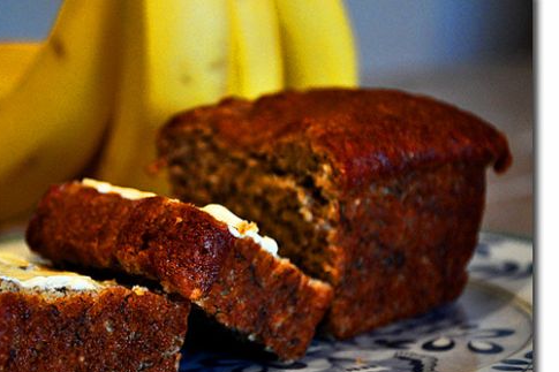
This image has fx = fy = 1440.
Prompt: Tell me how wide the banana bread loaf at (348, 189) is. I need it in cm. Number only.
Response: 8

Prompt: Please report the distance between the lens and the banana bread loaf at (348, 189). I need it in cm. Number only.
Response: 47

